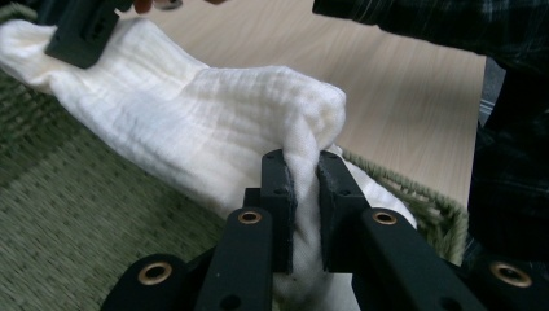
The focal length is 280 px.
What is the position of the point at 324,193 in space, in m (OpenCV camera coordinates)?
(0.016, 0.012, 0.088)

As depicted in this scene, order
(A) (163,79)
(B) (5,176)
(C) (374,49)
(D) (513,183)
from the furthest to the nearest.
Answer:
1. (C) (374,49)
2. (D) (513,183)
3. (B) (5,176)
4. (A) (163,79)

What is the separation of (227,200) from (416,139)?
0.308m

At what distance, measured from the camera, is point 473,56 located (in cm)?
44.7

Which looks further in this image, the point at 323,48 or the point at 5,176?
the point at 323,48

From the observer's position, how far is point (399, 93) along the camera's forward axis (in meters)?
0.385

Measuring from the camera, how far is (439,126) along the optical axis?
355 mm

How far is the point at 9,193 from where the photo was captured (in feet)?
0.873

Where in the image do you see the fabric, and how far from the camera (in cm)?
(214,122), 13.8 cm

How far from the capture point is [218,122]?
0.137 metres

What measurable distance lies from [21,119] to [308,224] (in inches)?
13.44

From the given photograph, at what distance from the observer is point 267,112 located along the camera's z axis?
0.401 feet

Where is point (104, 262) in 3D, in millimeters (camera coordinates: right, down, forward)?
(-145, 91, 238)

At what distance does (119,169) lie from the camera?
288 millimetres

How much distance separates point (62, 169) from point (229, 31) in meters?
0.305

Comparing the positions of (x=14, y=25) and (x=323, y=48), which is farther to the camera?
(x=323, y=48)

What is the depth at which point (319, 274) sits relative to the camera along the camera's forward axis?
0.283ft

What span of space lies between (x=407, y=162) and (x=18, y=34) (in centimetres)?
34.1
